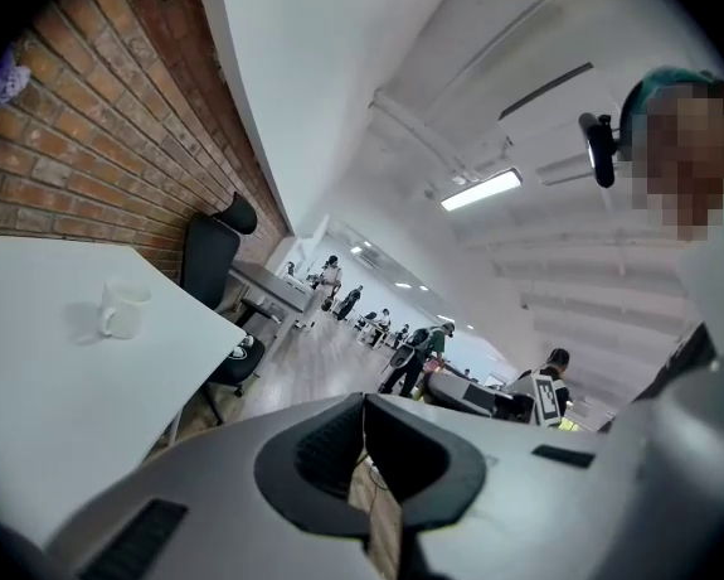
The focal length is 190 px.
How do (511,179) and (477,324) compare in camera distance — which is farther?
(477,324)

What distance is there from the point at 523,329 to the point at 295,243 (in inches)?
223.03

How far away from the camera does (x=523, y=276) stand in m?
3.293

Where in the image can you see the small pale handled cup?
(124, 308)

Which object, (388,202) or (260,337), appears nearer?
(260,337)

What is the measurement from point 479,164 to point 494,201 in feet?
3.011

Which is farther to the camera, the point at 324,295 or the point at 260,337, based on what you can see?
the point at 324,295

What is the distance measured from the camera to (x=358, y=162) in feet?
10.132

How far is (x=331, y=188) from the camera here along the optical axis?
10.245ft

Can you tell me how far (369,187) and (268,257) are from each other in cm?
219.0

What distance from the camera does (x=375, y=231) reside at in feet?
11.542

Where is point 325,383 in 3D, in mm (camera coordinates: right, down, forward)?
(-499, 1271, 2381)

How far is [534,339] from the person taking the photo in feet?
13.133

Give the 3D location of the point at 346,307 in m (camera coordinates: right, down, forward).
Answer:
(-0.425, 0.476, 5.285)

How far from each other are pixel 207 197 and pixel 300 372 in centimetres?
214.4

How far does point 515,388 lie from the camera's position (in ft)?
0.589

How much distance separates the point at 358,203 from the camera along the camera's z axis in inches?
132.53

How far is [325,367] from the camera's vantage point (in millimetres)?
2894
